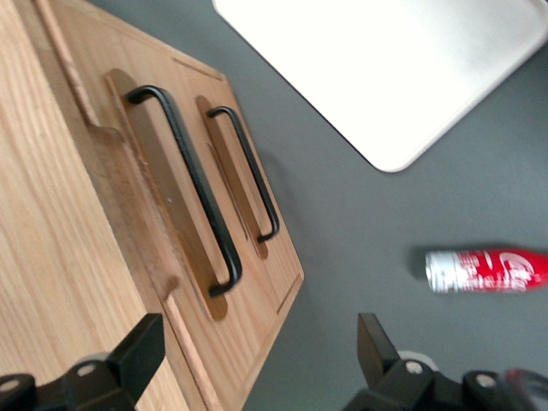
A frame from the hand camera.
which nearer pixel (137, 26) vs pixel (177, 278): pixel (177, 278)
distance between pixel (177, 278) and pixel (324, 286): 33.9 centimeters
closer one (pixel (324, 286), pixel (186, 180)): pixel (186, 180)
